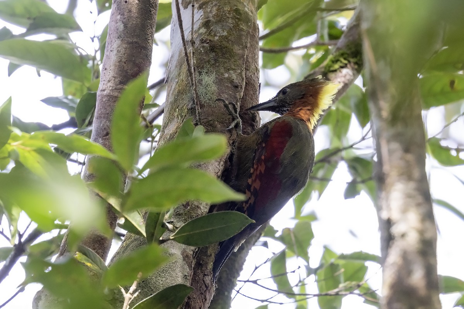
Q1. Is the woodpecker at pixel column 275, row 156 nearer to the camera than the spot at pixel column 412, row 188, or the other way round?
A1. spot at pixel column 412, row 188

Q2. Is the spot at pixel column 26, row 6 nearer to the camera than the spot at pixel column 195, row 178, or the other way round?
A2. spot at pixel column 195, row 178

Q3. Please tell me the depth of the spot at pixel column 405, row 194 as seen from the camera. In meters, please.
A3. 0.306

